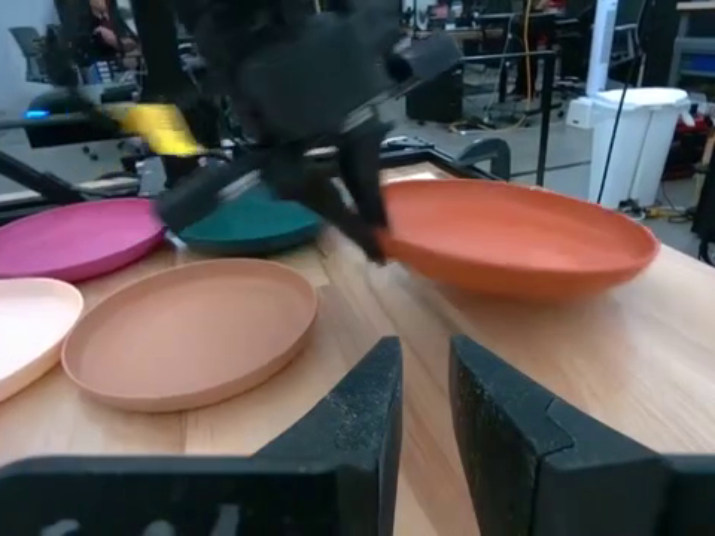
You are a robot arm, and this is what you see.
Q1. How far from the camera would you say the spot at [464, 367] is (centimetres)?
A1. 8.7 cm

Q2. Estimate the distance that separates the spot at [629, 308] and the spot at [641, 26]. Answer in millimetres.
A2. 4481 mm

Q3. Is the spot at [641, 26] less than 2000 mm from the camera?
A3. No

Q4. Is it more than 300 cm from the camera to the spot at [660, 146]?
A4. No

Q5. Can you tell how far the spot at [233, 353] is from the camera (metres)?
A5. 0.364 m

